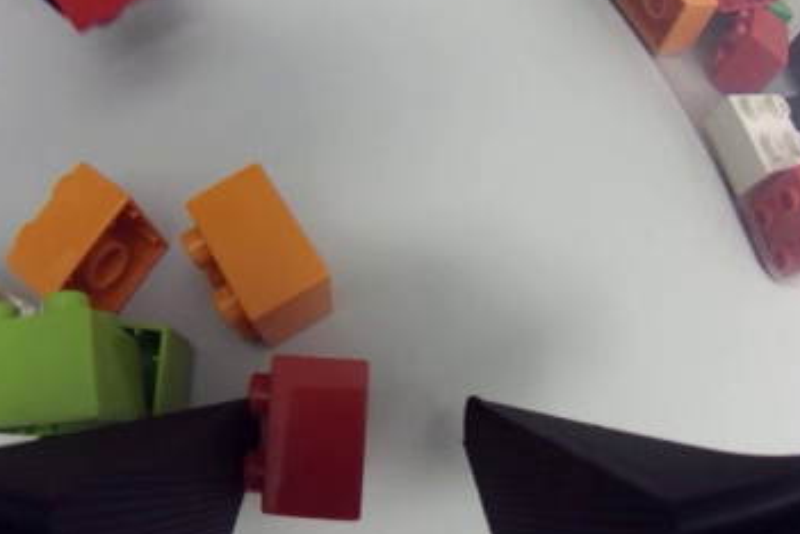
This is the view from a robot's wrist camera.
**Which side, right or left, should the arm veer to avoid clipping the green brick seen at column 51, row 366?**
right

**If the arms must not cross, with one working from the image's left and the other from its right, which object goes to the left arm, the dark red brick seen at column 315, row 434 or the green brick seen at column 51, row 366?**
the green brick

